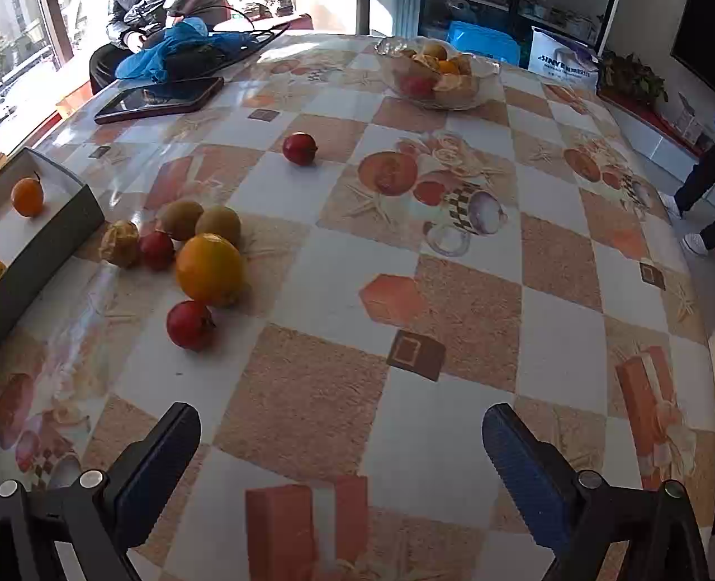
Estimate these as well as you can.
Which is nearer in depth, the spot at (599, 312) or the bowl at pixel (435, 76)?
The spot at (599, 312).
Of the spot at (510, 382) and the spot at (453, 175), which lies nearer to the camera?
The spot at (510, 382).
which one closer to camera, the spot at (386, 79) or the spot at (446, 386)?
The spot at (446, 386).
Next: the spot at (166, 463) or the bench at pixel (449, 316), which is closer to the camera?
The spot at (166, 463).
